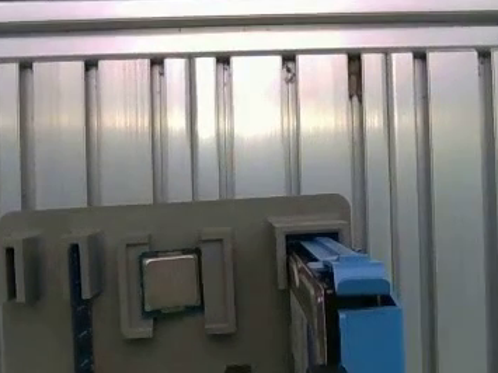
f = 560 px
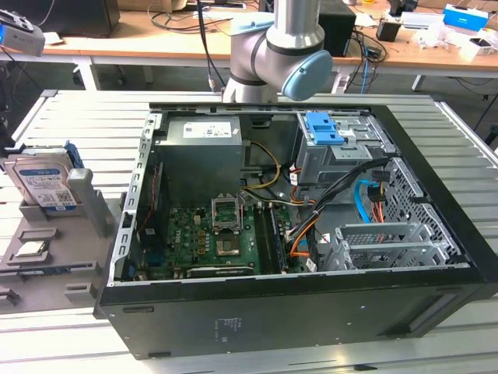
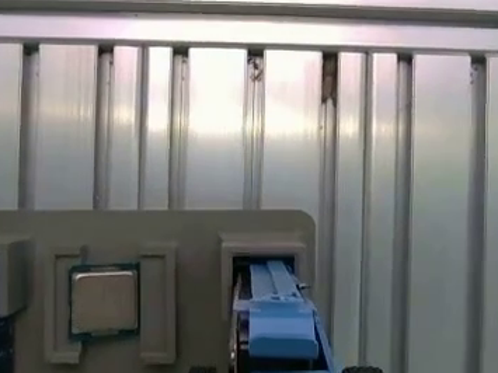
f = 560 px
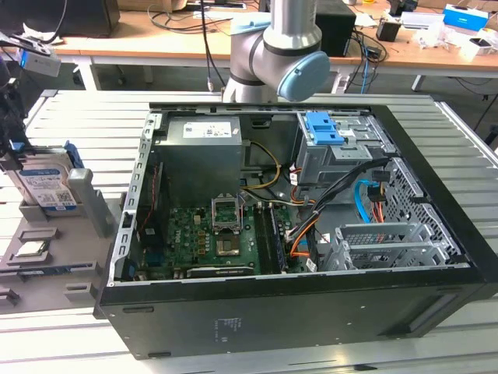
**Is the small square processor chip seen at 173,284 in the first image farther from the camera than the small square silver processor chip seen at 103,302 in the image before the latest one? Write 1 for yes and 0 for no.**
1

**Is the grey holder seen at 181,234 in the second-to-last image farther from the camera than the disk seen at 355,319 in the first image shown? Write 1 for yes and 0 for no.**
1

